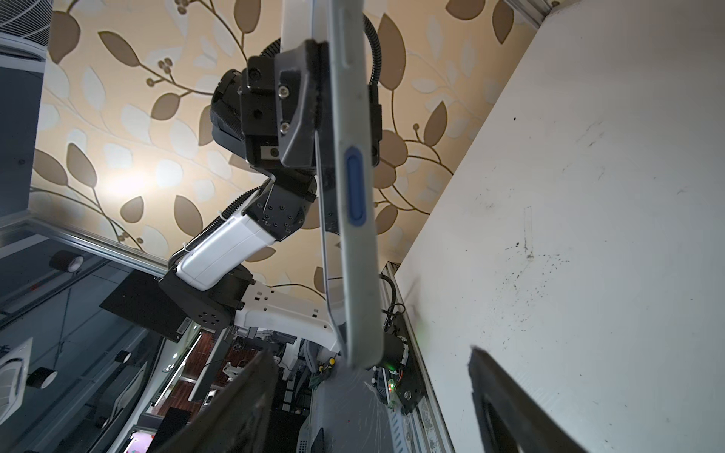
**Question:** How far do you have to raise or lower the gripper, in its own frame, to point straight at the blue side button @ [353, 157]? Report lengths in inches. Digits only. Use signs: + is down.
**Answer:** -2.7

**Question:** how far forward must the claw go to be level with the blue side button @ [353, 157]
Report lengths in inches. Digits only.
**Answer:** 0.8

